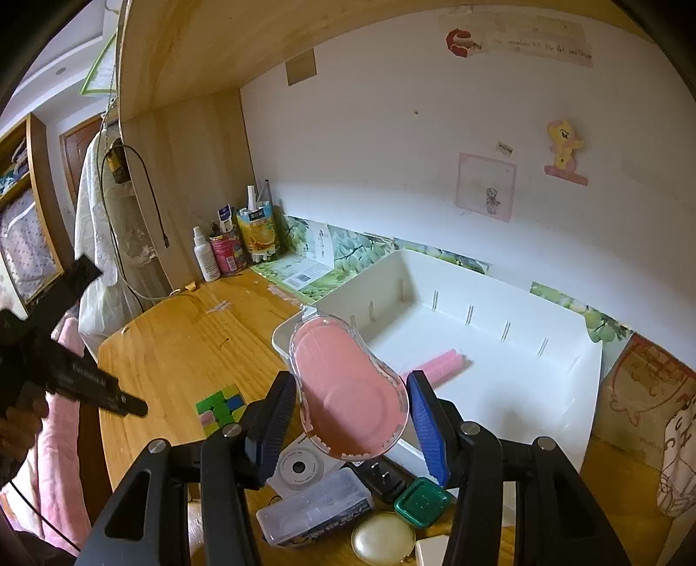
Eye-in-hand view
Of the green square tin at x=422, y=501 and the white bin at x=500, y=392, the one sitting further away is the white bin.
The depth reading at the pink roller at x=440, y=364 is 12 inches.
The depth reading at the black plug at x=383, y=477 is 7 inches.
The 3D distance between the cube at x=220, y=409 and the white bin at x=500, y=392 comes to 12 inches.
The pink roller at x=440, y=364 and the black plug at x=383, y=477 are 6 inches apart.
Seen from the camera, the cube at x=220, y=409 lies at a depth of 9 inches.
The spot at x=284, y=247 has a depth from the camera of 25 inches.
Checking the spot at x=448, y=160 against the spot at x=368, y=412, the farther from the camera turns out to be the spot at x=448, y=160.
